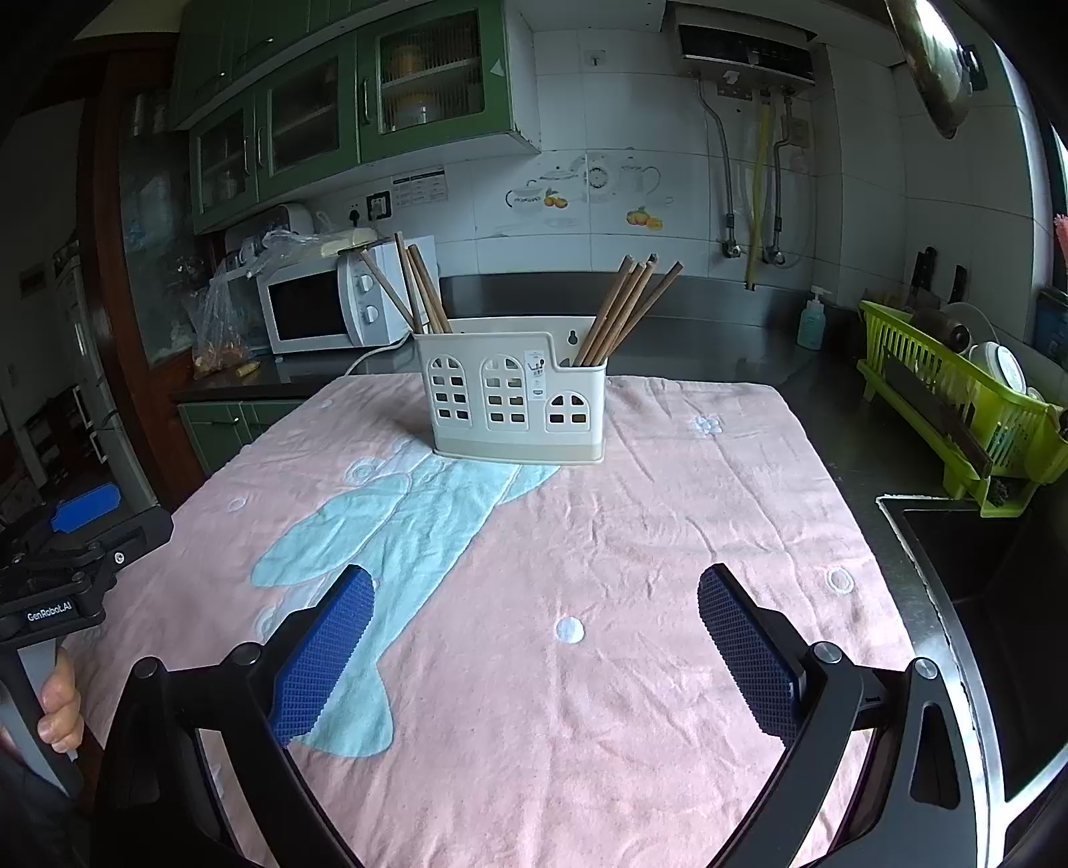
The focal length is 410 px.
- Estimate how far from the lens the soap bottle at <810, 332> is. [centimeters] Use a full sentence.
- The range from the camera to the soap bottle at <810, 332> is 83.6 centimeters.
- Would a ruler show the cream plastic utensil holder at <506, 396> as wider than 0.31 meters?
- no
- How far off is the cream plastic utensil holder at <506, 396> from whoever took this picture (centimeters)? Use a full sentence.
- The camera sees the cream plastic utensil holder at <506, 396> at a depth of 41.2 centimeters.
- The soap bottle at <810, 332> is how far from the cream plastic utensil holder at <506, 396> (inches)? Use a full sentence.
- The soap bottle at <810, 332> lies at a distance from the cream plastic utensil holder at <506, 396> of about 34.6 inches.
